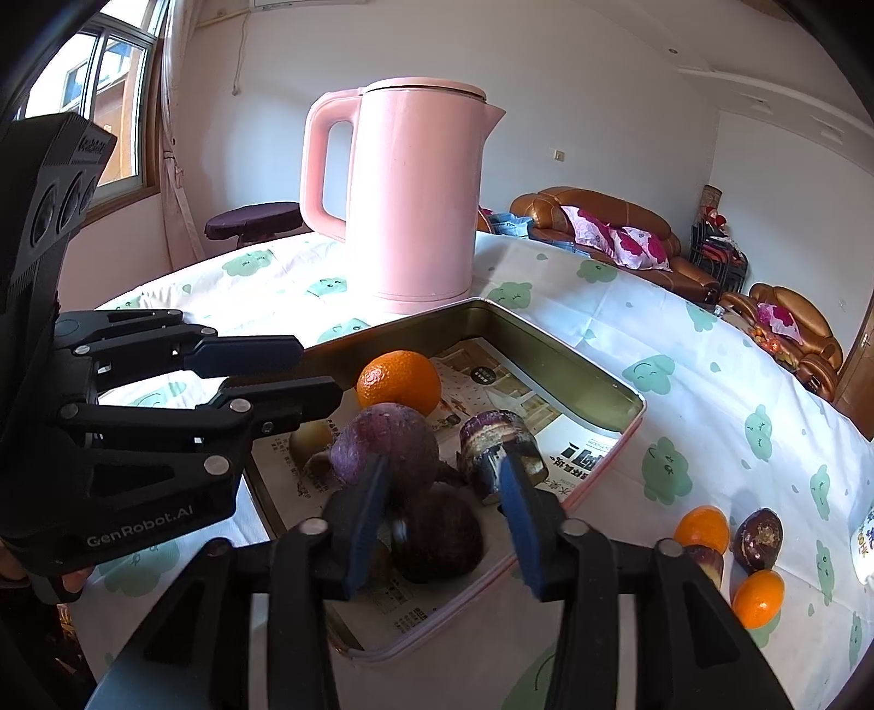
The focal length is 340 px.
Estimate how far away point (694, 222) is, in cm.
299.1
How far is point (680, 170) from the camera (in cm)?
255.3
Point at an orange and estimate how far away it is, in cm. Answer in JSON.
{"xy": [402, 376], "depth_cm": 17.7}
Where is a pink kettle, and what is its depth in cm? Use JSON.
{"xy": [420, 134], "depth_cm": 22.7}
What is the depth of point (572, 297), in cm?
33.9
